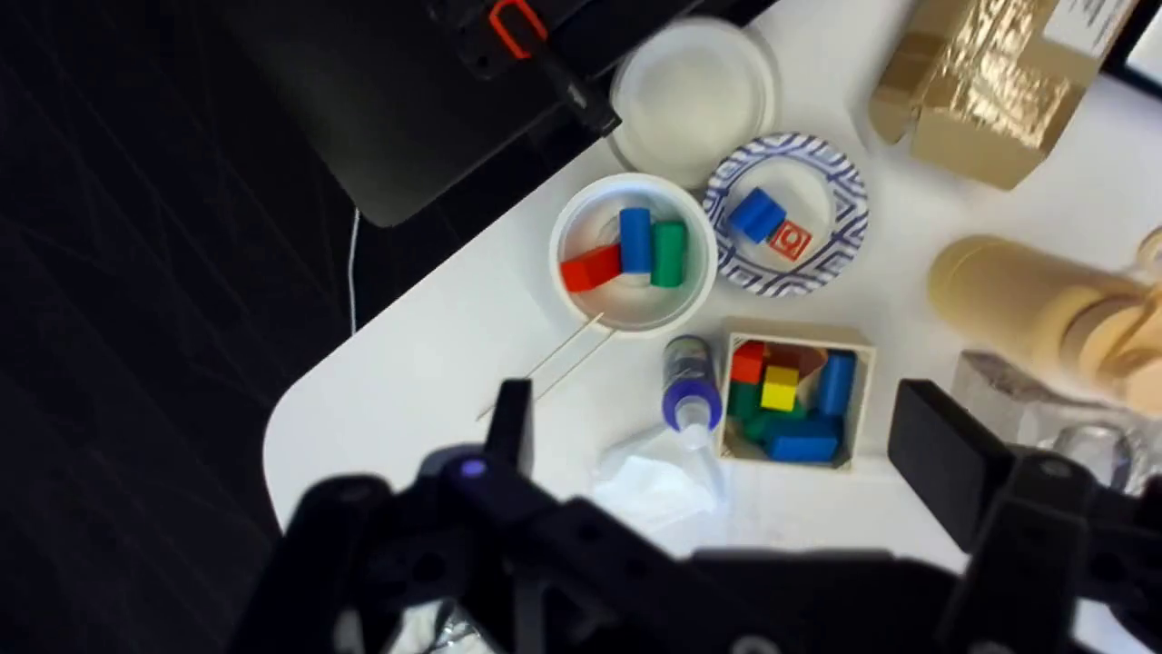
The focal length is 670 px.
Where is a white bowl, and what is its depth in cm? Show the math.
Pixel: (647, 310)
Endpoints: (556, 224), (712, 282)
Size in pixels = sqrt((712 - 556)**2 + (282 - 224)**2) = 166 px
Real size ~ 15.9 cm
Depth = focal length * real size / size in pixels = 670 * 15.9 / 166 = 64.2 cm
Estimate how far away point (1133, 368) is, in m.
0.418
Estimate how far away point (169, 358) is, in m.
1.687
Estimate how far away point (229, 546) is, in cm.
185.1
